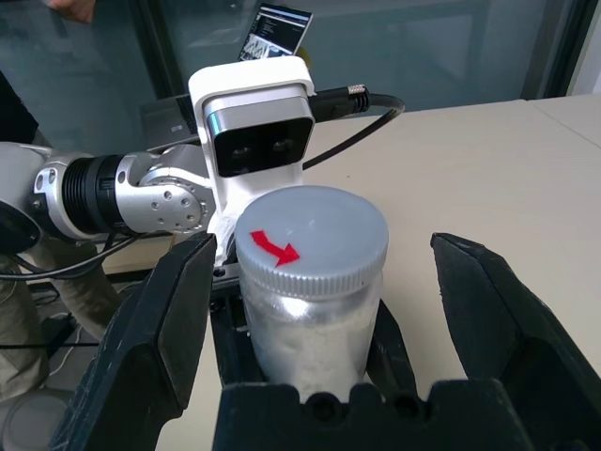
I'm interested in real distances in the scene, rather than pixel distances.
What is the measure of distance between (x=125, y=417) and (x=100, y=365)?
1.1cm

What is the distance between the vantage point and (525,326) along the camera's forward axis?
0.252ft

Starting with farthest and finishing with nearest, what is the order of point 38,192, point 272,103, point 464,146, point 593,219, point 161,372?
point 464,146
point 593,219
point 38,192
point 272,103
point 161,372

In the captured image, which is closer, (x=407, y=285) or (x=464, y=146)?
(x=407, y=285)

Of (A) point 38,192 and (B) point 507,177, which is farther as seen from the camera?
(B) point 507,177

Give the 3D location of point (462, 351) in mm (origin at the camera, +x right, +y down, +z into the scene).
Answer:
(45, 35, 99)

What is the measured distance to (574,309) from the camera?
12.51 inches

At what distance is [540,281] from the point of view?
1.140 feet

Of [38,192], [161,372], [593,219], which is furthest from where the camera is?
[593,219]

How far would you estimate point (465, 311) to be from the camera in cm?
9.9

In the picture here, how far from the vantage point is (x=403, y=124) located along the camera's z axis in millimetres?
689

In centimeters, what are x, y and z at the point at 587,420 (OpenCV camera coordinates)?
(5.1, 3.4, 6.3)

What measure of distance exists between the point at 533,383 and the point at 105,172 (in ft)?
0.90

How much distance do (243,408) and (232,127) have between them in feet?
0.41

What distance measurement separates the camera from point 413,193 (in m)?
0.49

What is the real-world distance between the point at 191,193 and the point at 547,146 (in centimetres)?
57.0

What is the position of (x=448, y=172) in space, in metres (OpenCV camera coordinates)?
(0.222, -0.074, 0.530)

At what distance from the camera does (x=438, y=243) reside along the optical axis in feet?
0.39

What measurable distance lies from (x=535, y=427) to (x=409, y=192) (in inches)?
17.49

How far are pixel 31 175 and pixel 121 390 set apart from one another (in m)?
0.28

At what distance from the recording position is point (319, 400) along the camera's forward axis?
0.202 feet

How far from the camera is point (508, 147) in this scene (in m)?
0.57

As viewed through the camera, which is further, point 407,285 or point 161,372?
point 407,285
